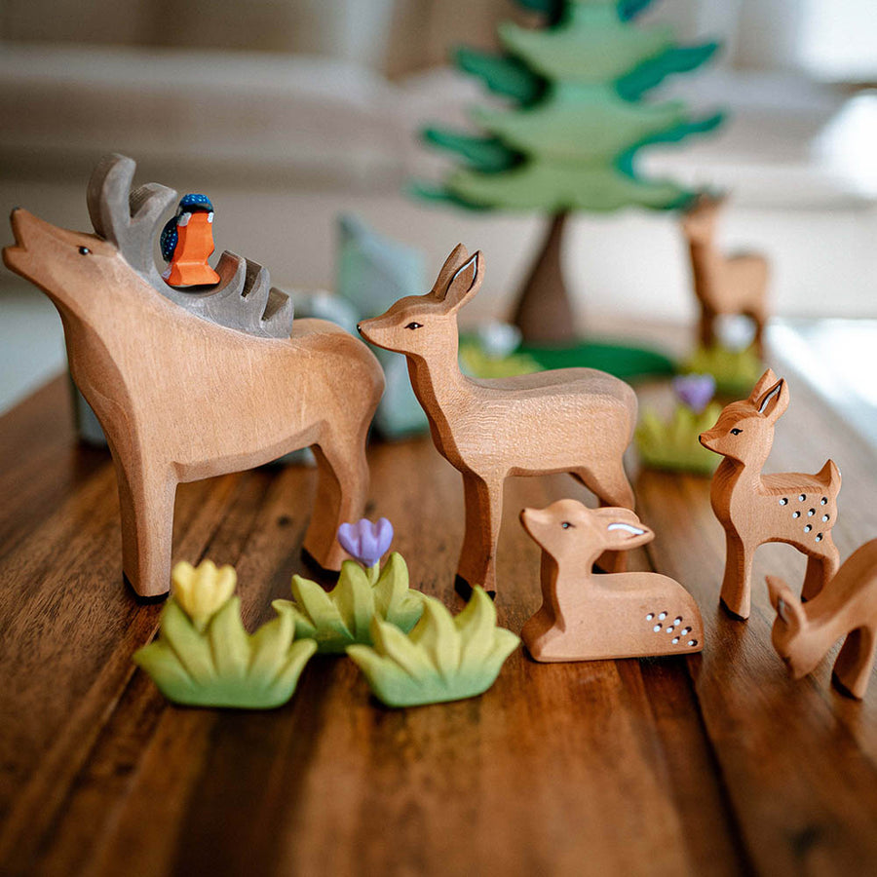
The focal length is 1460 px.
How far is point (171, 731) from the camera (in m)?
0.439
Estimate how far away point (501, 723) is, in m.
0.448
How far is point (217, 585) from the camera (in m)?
0.442
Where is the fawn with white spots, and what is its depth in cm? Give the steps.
Position in the image: (768, 497)
Endpoints: (760, 378), (805, 598)
Size in pixels = sqrt((805 - 760)**2 + (598 - 378)**2) = 225 px
Physical size ~ 7.7 cm
Depth = focal length * physical size / size in pixels = 1460 * 7.7 / 225 = 50.0 cm
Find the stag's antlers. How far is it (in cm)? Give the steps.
Position in the image: (136, 249)
Endpoints: (90, 181), (286, 337)
Size in pixels = sqrt((286 - 90)**2 + (337 - 181)**2) = 251 px
Physical size ~ 8.4 cm
Depth = focal length * physical size / size in pixels = 1460 * 8.4 / 251 = 48.9 cm
